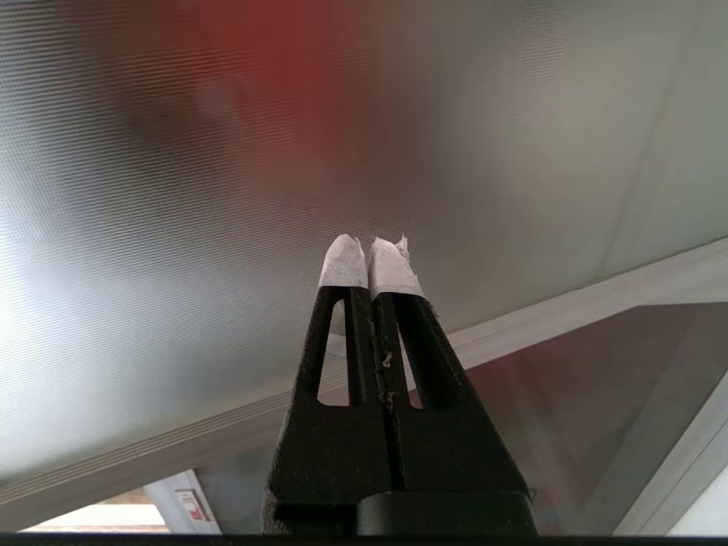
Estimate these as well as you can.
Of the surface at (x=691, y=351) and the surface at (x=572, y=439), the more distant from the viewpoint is the surface at (x=572, y=439).
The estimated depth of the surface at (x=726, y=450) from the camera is 57.5 cm.
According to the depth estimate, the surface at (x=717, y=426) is 55.0 cm from the camera.
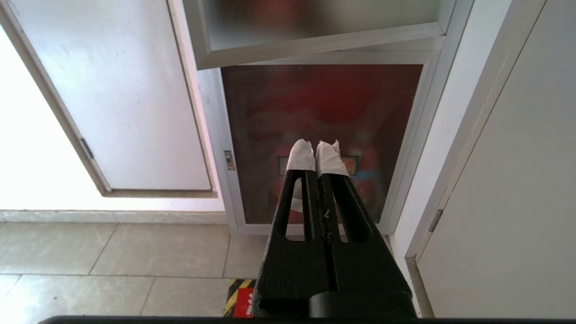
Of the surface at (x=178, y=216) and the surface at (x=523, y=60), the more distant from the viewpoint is the surface at (x=178, y=216).
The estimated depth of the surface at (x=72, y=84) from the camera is 108.3 cm.
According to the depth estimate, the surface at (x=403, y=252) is 113.4 cm from the camera.
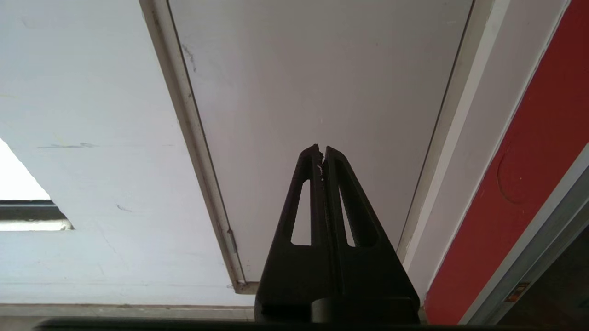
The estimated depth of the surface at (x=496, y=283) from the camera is 63.1 cm.
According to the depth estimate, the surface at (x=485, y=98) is 55.7 cm from the camera.
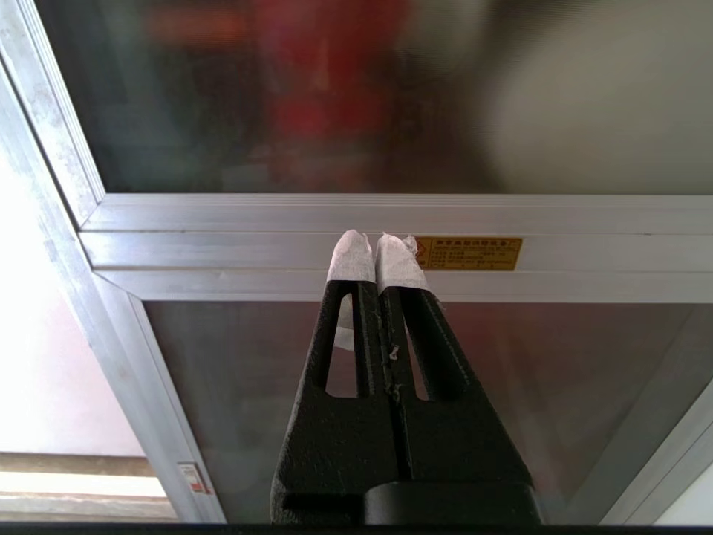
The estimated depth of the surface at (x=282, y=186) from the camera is 36.4 cm.
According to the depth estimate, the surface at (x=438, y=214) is 37.8 cm from the camera.
